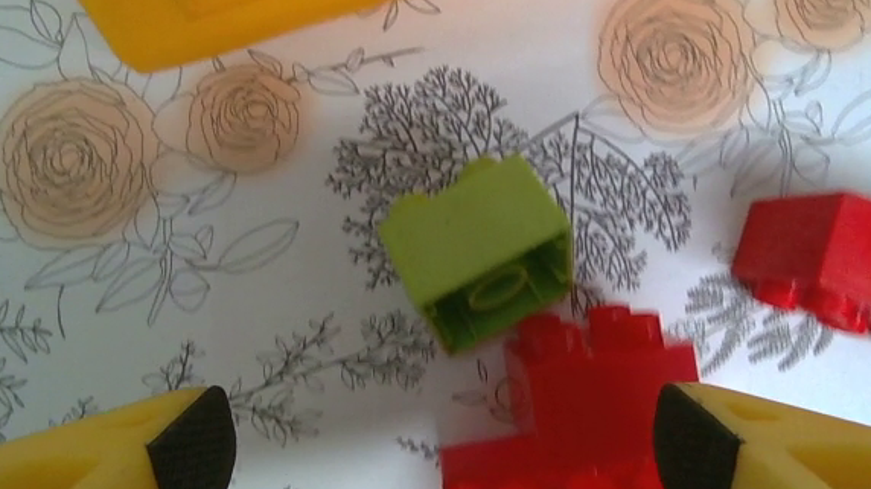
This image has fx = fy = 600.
Is the lime green brick seen at <478, 249> positioned more than 3 centimeters off the gripper's forward line of sight?
Answer:
no
Hey, the gripper's getting a bit close to the flowered table cover seen at <163, 232> — which way should it scoot sideways to line up?
Answer:
left
Does a forward move of 4.9 centimeters leave the gripper's fingertips short of the lime green brick seen at <478, 249>?
Answer:
no
